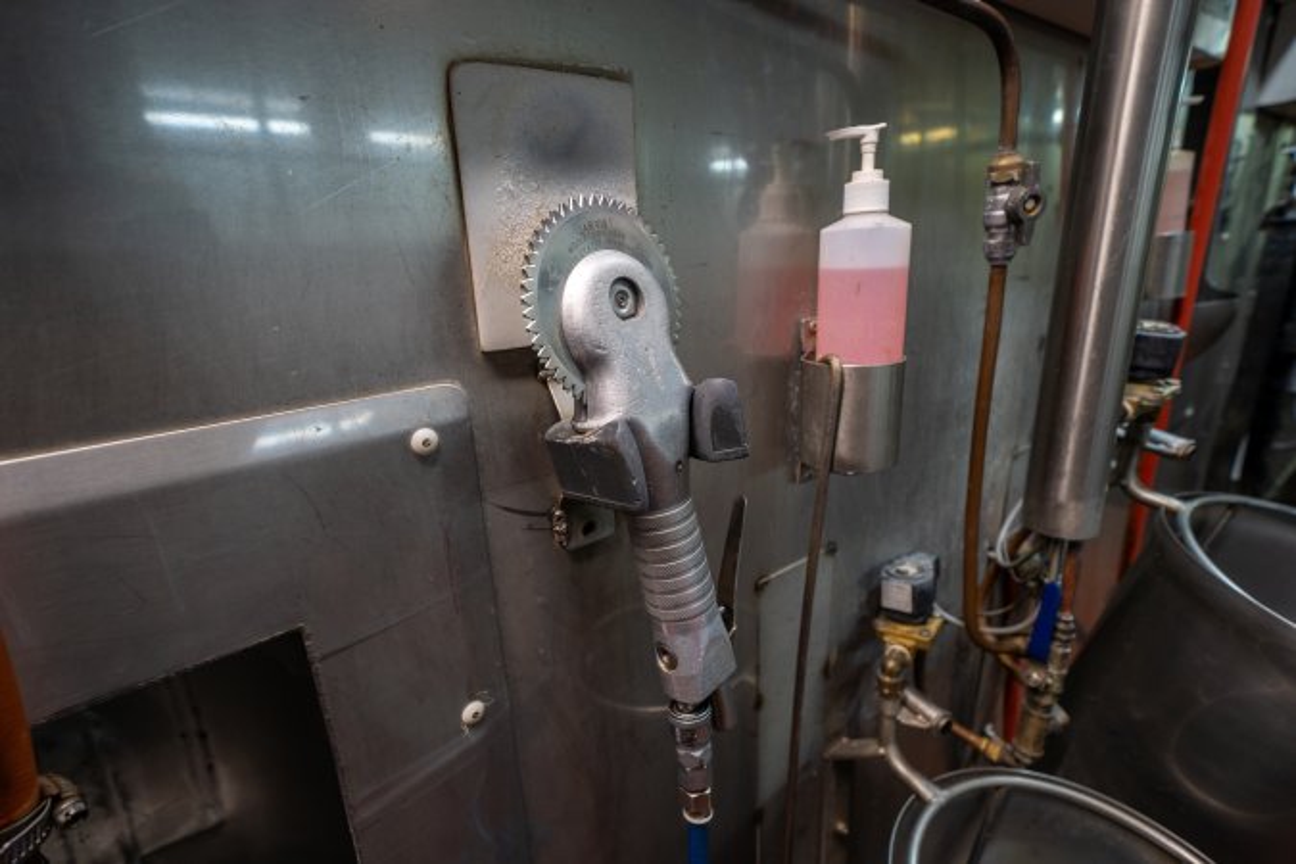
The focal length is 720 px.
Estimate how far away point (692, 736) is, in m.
0.481
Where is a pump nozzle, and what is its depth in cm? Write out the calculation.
Location: (868, 173)
Endpoints: (861, 127), (866, 212)
Apparent size = √((866 - 861)² + (212 - 127)²) = 85 px
True size ≈ 6.6 cm
Depth = focal length × true size / apparent size = 720 × 6.6 / 85 = 55.9 cm
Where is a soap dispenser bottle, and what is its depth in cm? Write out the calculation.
Location: (863, 267)
Endpoints: (861, 365), (866, 125)
Apparent size = √((866 - 861)² + (365 - 125)²) = 240 px
True size ≈ 19.4 cm
Depth = focal length × true size / apparent size = 720 × 19.4 / 240 = 58.2 cm
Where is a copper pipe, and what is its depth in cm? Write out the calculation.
Location: (980, 473)
Endpoints: (980, 646), (995, 265)
Apparent size = √((995 - 980)² + (646 - 265)²) = 381 px
True size ≈ 38.7 cm
Depth = focal length × true size / apparent size = 720 × 38.7 / 381 = 73.1 cm
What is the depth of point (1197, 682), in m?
0.617
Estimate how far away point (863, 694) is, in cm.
86.6
